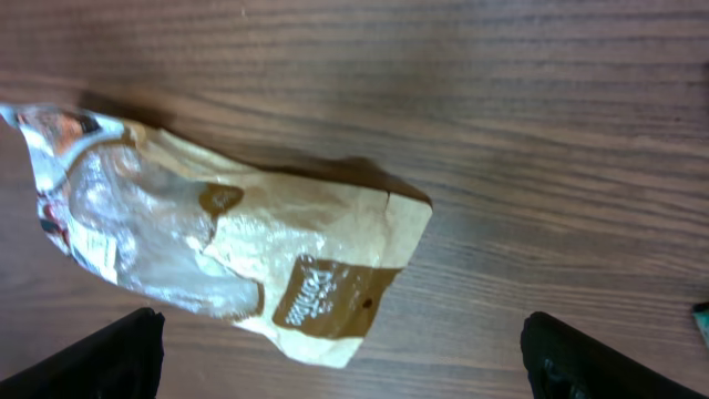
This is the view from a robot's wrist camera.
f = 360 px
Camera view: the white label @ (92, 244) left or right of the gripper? Left
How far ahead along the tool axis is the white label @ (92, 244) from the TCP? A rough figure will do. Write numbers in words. Four inches
